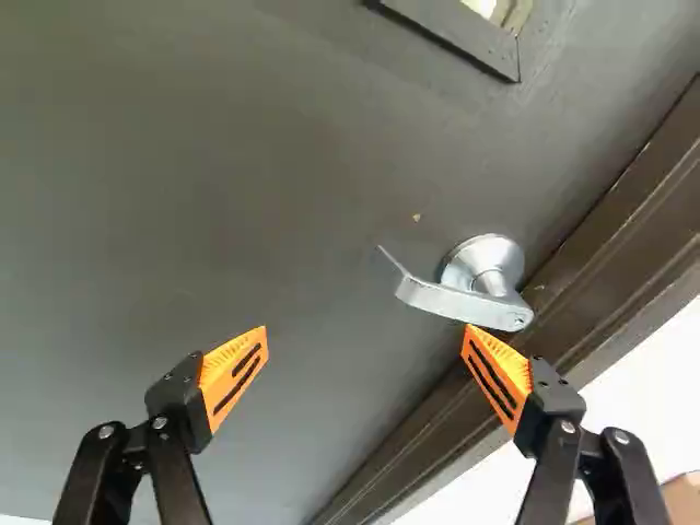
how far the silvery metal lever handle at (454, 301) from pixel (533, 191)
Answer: Close to 126 millimetres.
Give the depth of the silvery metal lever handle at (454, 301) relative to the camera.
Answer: About 201 millimetres from the camera.
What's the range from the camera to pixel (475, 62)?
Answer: Roughly 174 millimetres.
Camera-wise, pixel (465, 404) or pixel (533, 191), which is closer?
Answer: pixel (533, 191)
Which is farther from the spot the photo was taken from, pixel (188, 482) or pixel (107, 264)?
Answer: Pixel (107, 264) is farther.
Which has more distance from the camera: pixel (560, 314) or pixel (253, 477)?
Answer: Pixel (253, 477).
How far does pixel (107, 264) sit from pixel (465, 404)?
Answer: approx 411 millimetres
